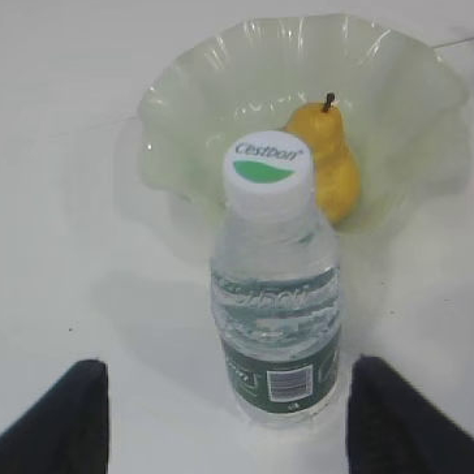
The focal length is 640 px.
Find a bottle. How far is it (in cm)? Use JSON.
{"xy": [276, 296], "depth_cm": 25.1}
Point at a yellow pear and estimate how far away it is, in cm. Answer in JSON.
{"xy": [314, 123], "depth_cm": 36.8}
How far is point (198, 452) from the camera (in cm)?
34.3
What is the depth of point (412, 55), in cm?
45.1
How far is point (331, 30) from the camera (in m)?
0.479
